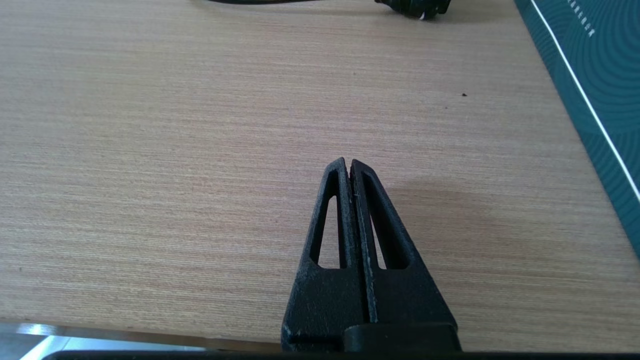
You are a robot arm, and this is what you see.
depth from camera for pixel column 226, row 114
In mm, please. 181 millimetres.
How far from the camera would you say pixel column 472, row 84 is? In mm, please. 195 millimetres.
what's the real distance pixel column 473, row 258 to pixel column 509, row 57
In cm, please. 14.9 centimetres.
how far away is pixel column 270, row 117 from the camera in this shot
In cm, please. 17.9 centimetres.
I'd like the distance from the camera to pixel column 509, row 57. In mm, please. 210 millimetres.
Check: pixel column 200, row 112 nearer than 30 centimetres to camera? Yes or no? Yes.
